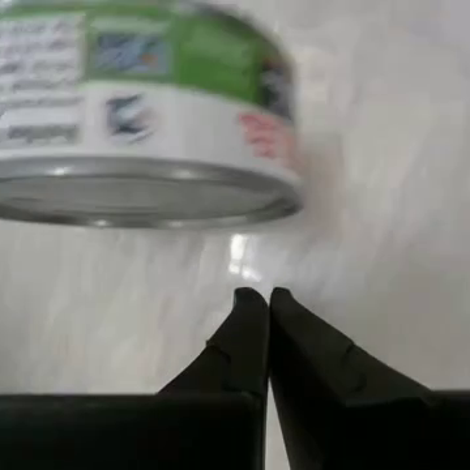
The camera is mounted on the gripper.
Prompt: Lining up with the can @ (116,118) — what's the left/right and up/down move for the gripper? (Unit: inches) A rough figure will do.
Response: 1 left; 2 up

